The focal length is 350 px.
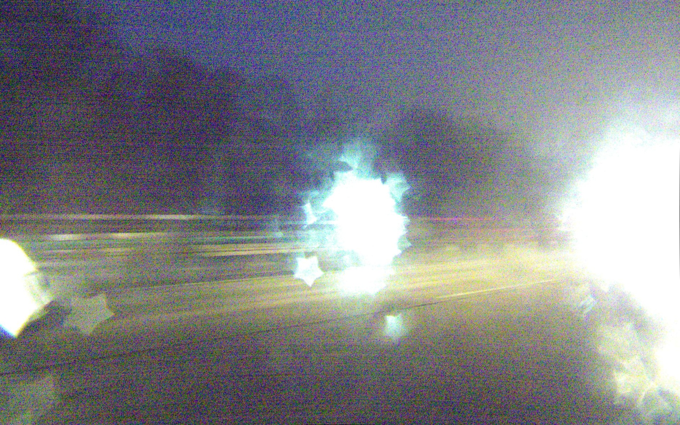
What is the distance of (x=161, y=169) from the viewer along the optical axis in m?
34.0

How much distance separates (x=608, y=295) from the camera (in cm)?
656

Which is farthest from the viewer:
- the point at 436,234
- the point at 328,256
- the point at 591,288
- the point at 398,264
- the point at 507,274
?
the point at 436,234

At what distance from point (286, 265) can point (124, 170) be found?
1292 inches

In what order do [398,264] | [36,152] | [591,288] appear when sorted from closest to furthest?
[591,288] < [398,264] < [36,152]

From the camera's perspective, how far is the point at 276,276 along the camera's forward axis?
837cm

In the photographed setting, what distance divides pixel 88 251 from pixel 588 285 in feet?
36.6

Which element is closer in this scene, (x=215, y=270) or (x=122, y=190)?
(x=215, y=270)

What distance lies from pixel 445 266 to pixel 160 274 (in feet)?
25.5

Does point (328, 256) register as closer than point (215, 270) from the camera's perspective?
No

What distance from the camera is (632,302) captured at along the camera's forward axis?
6.21m

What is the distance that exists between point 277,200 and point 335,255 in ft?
77.2

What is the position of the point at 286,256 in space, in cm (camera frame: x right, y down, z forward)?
(-174, 122, 1079)

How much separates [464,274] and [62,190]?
97.2ft

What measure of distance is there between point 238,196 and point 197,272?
2500 cm

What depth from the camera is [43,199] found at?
25414mm

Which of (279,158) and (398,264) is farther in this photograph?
(279,158)

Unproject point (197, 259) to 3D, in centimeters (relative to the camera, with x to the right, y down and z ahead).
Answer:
(-392, 117, 944)

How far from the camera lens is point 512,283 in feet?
25.3

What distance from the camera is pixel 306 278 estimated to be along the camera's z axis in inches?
320

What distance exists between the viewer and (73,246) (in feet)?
30.4

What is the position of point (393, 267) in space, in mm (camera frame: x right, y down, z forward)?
(1460, 1442, 10059)

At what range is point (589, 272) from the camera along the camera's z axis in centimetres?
913
